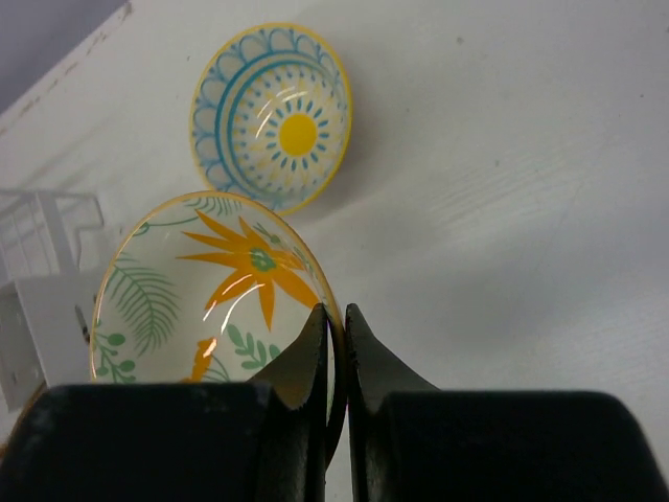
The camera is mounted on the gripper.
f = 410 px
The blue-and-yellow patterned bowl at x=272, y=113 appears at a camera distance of 12.0 in.
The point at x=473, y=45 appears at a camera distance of 10.6 in.
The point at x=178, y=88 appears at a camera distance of 13.9 in.
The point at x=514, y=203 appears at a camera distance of 10.4 in.
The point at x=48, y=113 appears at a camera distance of 16.2 in.
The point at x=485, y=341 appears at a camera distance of 10.9 in.
